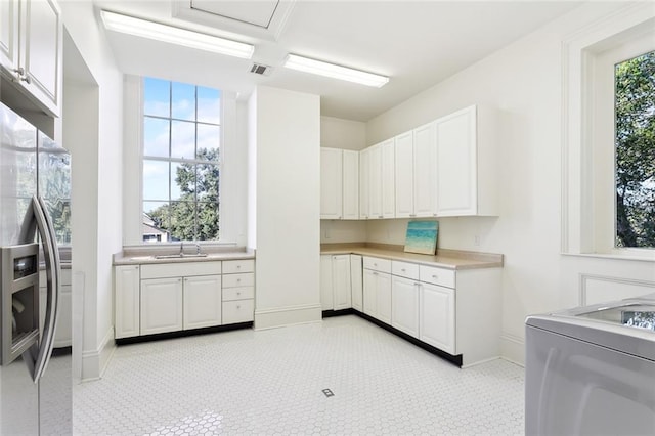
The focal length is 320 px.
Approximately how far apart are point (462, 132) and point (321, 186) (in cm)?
202

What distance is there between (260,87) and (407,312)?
3.14 m

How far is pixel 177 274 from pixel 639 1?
4578mm

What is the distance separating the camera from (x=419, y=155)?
3.69 m

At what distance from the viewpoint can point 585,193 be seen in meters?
2.52

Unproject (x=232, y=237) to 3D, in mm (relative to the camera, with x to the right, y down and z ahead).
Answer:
(-1316, 278, 4410)

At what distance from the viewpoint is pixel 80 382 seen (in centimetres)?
252

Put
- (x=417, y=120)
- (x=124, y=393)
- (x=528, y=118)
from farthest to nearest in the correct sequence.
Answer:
(x=417, y=120) → (x=528, y=118) → (x=124, y=393)

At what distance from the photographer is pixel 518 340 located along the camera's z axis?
2889 mm

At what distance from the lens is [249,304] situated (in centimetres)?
383

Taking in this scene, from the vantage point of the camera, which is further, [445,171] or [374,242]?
[374,242]

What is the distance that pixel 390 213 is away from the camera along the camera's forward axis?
165 inches

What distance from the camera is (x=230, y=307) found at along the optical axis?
12.3 feet

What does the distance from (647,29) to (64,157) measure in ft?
12.2

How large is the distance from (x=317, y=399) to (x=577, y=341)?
6.50ft

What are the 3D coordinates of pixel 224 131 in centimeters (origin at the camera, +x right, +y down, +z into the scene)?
(-143, -120, 441)

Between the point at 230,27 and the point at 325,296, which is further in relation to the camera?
the point at 325,296

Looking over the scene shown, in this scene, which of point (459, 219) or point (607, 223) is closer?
point (607, 223)

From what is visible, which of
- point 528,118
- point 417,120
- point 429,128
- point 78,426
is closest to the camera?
point 78,426

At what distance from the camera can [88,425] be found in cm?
200

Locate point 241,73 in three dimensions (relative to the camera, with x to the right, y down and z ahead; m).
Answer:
(-0.97, -1.63, 3.56)

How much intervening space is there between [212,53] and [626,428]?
3.70 m

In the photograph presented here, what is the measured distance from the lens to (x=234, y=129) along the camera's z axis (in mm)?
4434
